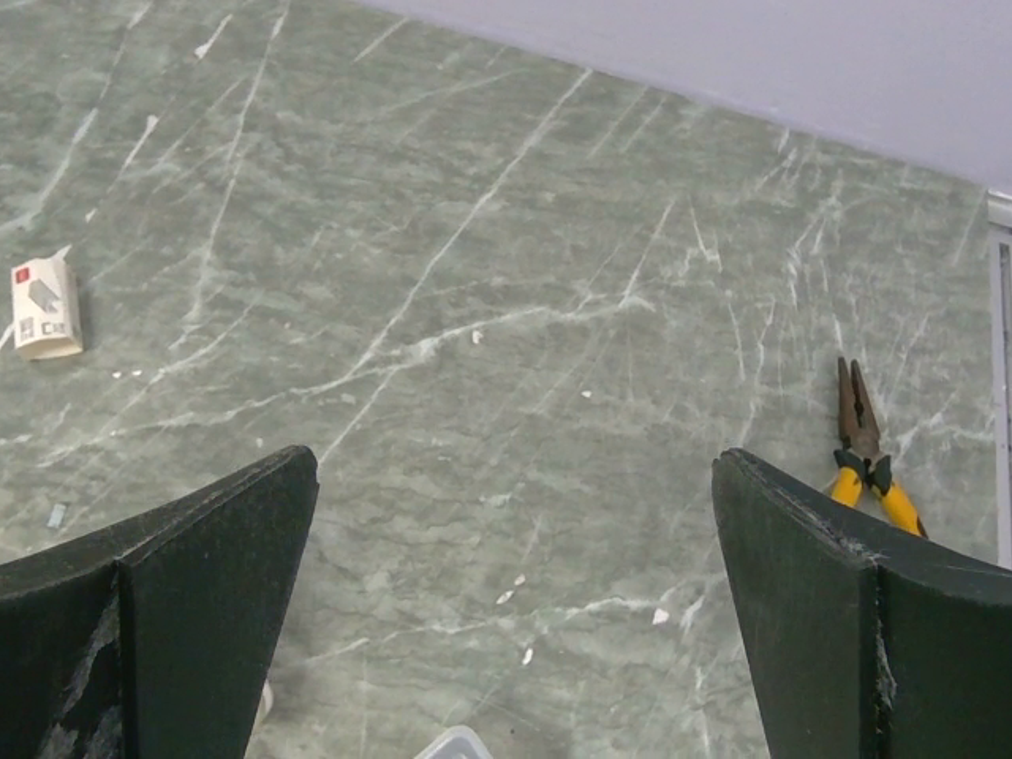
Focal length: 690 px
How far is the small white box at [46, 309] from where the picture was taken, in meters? 0.38 m
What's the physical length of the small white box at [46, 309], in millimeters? 59 mm
